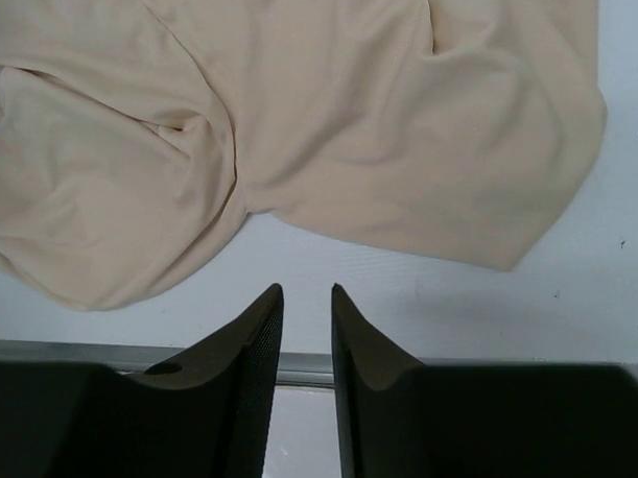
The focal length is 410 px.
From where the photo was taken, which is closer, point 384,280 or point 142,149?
point 384,280

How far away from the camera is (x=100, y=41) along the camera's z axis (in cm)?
33.7

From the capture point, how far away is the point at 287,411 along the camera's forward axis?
0.36m

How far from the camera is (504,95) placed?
256mm

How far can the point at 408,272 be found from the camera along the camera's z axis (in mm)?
302

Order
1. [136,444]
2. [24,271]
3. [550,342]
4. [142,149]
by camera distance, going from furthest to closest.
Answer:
[24,271], [142,149], [550,342], [136,444]

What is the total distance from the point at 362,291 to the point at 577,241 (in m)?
0.15

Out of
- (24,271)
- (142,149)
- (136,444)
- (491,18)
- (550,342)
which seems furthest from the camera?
(24,271)

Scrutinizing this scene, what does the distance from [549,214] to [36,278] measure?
47.8 centimetres

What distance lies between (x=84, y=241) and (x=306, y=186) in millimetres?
237

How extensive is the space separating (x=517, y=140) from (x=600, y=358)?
0.16 meters

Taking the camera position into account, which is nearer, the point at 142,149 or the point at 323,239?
the point at 323,239

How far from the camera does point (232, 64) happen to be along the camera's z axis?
0.31m

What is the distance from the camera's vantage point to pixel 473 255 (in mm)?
285

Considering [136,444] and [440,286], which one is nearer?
[136,444]

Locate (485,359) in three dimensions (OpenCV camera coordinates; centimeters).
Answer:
(12.3, 9.0, 30.0)

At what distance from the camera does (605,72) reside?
0.779ft

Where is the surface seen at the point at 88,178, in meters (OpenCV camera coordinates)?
(-0.211, -0.055, 0.374)

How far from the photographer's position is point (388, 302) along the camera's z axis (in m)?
0.31

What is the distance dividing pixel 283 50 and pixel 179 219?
0.526ft

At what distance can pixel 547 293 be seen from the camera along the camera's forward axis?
27.5cm

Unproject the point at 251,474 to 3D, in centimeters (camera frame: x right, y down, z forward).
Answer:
(-1.6, 5.4, 9.2)

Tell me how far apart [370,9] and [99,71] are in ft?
0.75
